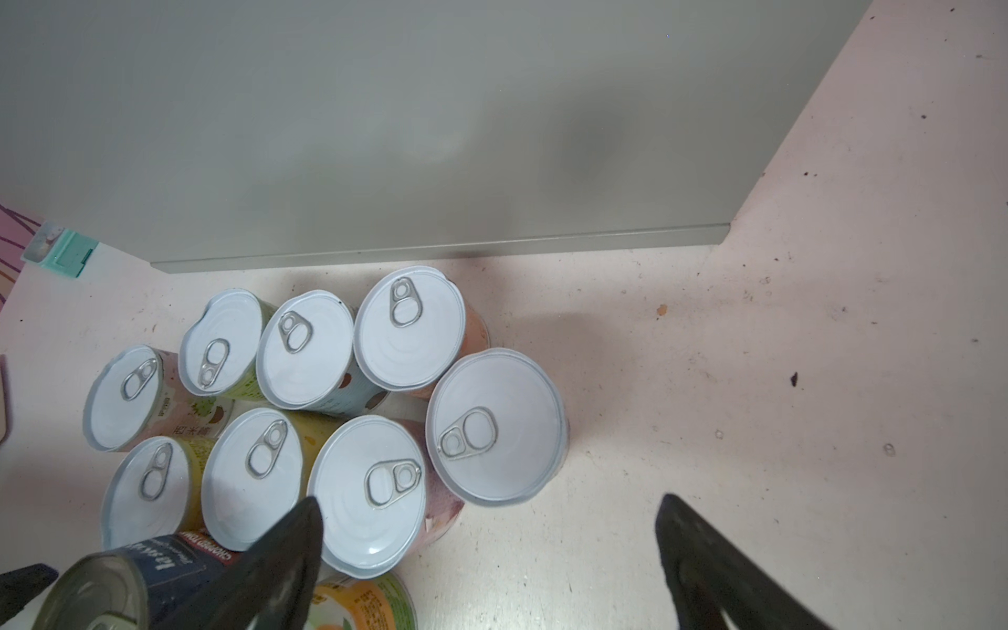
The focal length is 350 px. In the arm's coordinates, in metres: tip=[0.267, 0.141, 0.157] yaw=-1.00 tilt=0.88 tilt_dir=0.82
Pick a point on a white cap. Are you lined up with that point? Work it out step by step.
White cap: at (499, 429)
Going straight down, the gripper lands at: (530, 491)
Gap right in the image: about -0.015 m
Gap up in the image: about 0.026 m
Image right, in the arm's axes = (cos(yaw), sin(yaw)) = (cos(-1.00), sin(-1.00)) = (0.540, -0.841)
Image up, in the arm's axes = (-sin(yaw), cos(yaw)) = (0.841, 0.540)
Move = gap right * image right + gap up * image up = -0.015 * (0.540, -0.841) + 0.026 * (0.841, 0.540) = (0.014, 0.027) m
New position = tip + move = (0.267, 0.141) + (0.014, 0.027) = (0.281, 0.168) m
Length of the move = sqrt(0.014^2 + 0.027^2) = 0.030 m
Lined up (within 0.02 m)? 0.030 >= 0.02, so no
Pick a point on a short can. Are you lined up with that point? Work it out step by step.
Short can: at (418, 329)
Going straight down, the gripper lands at: (530, 491)
Gap right in the image: about -0.064 m
Gap up in the image: about 0.082 m
Image right, in the arm's axes = (cos(yaw), sin(yaw)) = (cos(-1.00), sin(-1.00)) = (0.540, -0.841)
Image up, in the arm's axes = (-sin(yaw), cos(yaw)) = (0.841, 0.540)
Move = gap right * image right + gap up * image up = -0.064 * (0.540, -0.841) + 0.082 * (0.841, 0.540) = (0.034, 0.098) m
New position = tip + move = (0.267, 0.141) + (0.034, 0.098) = (0.301, 0.239) m
Length of the move = sqrt(0.034^2 + 0.098^2) = 0.104 m
Lined up (within 0.02 m)? 0.104 >= 0.02, so no
